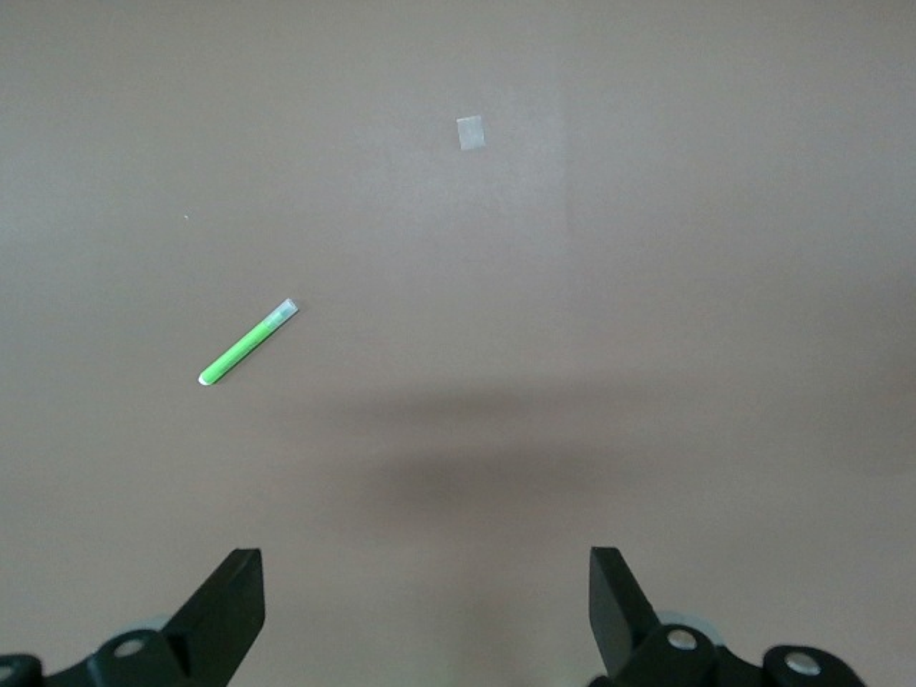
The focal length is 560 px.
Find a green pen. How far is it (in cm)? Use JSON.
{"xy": [255, 337], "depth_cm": 57.5}
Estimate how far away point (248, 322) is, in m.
0.579
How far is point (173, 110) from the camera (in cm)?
54.9
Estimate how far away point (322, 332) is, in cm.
57.8
